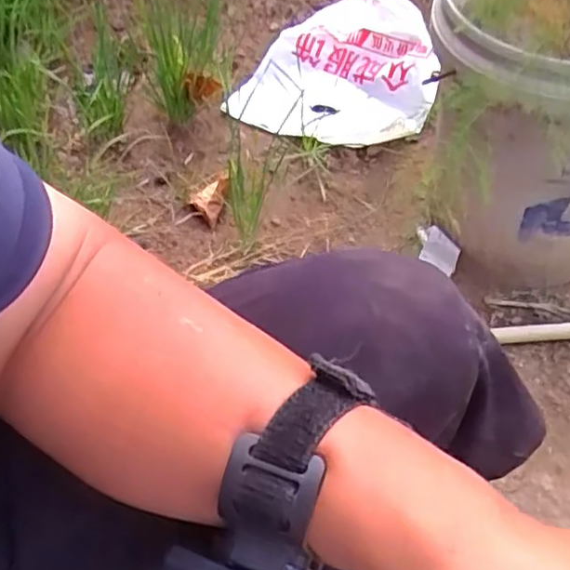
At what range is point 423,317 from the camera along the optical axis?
0.320 meters

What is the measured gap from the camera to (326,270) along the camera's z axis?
1.128ft

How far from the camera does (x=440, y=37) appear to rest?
719 millimetres

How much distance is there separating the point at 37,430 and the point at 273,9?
51.34 inches

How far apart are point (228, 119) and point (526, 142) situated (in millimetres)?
614

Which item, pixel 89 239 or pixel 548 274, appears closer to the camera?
pixel 89 239

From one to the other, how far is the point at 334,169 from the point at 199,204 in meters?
0.224

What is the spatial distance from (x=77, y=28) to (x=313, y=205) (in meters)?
0.610

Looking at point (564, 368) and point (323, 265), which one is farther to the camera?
point (564, 368)

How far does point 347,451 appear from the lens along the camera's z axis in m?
0.232

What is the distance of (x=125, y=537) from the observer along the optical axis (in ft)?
1.013

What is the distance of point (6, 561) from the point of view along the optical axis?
30.0 centimetres

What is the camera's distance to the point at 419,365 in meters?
0.320

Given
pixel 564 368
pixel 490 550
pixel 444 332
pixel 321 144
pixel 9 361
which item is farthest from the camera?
pixel 321 144

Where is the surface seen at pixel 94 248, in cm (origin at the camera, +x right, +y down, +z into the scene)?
(-8.3, -1.6, 28.3)

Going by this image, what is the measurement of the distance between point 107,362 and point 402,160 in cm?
82.9

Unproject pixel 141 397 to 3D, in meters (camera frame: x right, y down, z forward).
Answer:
(-0.056, 0.044, 0.254)

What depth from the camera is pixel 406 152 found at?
3.335 feet

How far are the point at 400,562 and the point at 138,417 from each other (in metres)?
0.113

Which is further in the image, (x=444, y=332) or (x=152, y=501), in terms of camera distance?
(x=444, y=332)

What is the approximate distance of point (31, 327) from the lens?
26.6 cm

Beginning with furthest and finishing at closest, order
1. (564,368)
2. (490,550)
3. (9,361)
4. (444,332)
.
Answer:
(564,368), (444,332), (9,361), (490,550)

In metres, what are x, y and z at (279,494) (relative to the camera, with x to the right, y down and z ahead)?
(-0.002, 0.075, 0.228)
